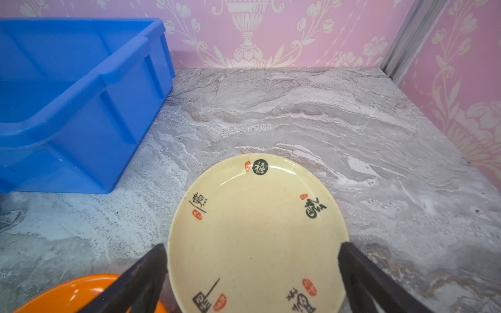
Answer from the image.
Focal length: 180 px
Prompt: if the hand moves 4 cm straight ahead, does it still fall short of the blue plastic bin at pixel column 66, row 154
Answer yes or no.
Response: Yes.

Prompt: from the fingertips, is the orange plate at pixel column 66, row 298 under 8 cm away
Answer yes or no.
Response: No.

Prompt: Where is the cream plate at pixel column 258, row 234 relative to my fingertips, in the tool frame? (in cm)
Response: The gripper should go 0.6 cm right, 5.0 cm down and 5.4 cm forward.

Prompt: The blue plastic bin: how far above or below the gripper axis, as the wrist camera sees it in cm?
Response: Target offset 2.4 cm up.

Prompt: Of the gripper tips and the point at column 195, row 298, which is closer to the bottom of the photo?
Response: The point at column 195, row 298 is nearer the bottom of the photo than the gripper tips.

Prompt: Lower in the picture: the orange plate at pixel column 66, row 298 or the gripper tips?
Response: In the picture, the orange plate at pixel column 66, row 298 appears lower than the gripper tips.

